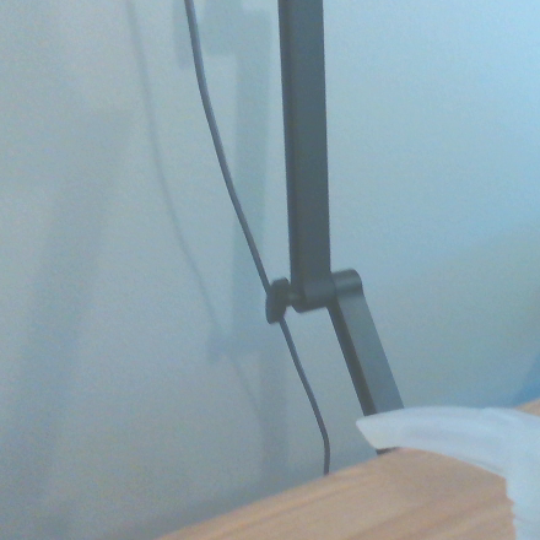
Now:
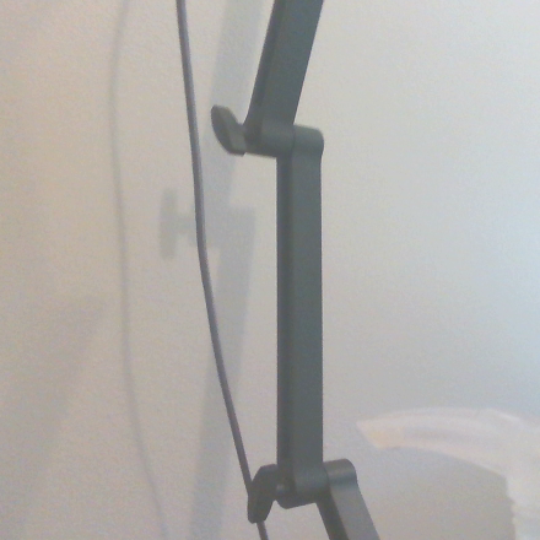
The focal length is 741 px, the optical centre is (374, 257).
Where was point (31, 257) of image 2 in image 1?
[52, 75]
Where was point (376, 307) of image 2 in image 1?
[401, 106]
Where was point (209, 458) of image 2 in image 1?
[242, 247]
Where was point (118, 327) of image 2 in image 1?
[144, 136]
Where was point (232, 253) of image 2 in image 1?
[249, 60]
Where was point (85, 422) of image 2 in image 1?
[125, 220]
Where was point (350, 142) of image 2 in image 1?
out of view
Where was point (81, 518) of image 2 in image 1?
[133, 296]
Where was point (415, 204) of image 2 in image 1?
out of view
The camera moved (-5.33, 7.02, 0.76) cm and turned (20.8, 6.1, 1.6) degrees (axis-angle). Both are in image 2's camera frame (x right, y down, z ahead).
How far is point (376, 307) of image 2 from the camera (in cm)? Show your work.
Same point in image 1: (401, 106)
Lens distortion: small
Corrected for the turn = (401, 106) rotated by (-20.8, -6.1, -1.6) degrees = (321, 379)
Parallax in y = 379 − 307 = 72 px
Pixels from centre = 379 − 257 = 122 px
Depth = (focal length × move down − pixels from centre × move ahead) ÷ parallax = (741 × 7.02 − 122 × 0.76) ÷ 72 = (5201.82 − 92.72) ÷ 72 = 5109.1 ÷ 72 = 71.0 cm
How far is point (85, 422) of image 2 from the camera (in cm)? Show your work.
Same point in image 1: (125, 220)
Lens distortion: small
Corrected for the turn = (125, 220) rotated by (-20.8, -6.1, -1.6) degrees = (20, 511)
Parallax in y = 511 − 422 = 89 px
Pixels from centre = 511 − 257 = 254 px
Depth = (focal length × move down − pixels from centre × move ahead) ÷ parallax = (741 × 7.02 − 254 × 0.76) ÷ 89 = (5201.82 − 193.04) ÷ 89 = 5008.78 ÷ 89 = 56.3 cm
